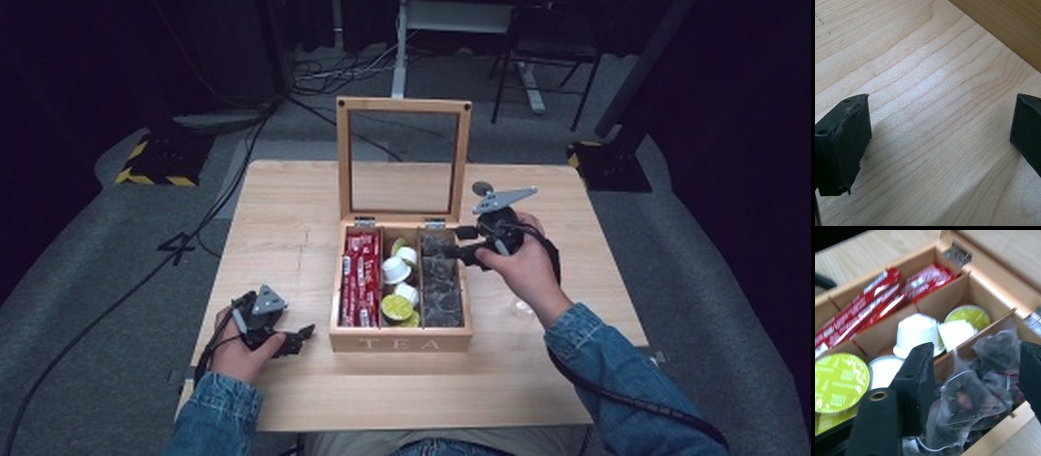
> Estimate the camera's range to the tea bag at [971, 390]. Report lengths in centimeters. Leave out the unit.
16.3
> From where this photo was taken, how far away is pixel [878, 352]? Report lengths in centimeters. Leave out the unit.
22.8
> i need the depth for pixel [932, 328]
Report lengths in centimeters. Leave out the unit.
19.6
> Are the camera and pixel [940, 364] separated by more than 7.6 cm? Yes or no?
yes
